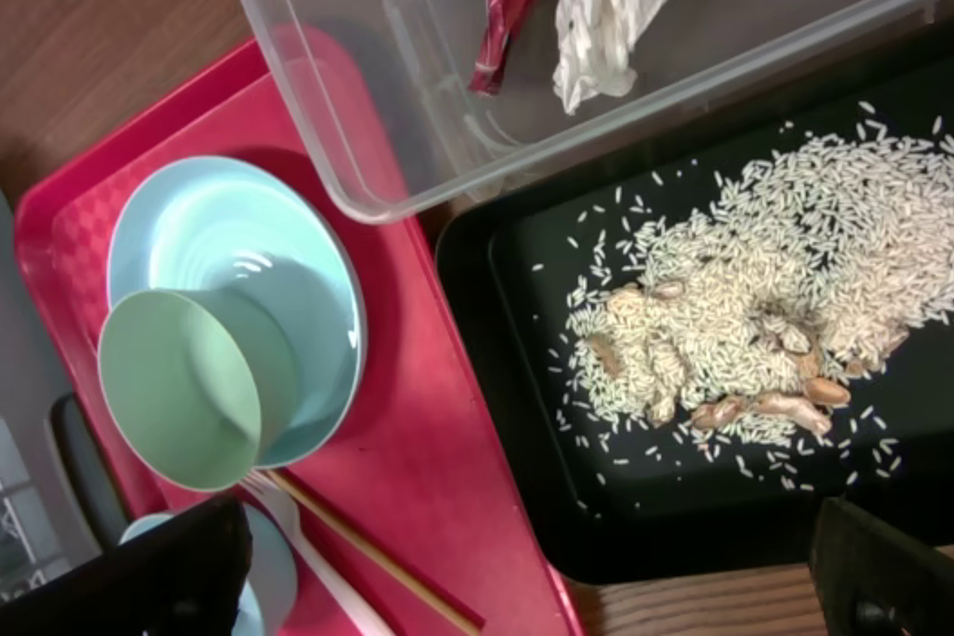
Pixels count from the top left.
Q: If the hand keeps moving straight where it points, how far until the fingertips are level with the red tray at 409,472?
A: Close to 19.9 cm.
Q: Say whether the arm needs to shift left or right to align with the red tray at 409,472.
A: Left.
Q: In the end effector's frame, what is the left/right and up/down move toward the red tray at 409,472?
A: Go 7.1 cm to the left and 15.7 cm down.
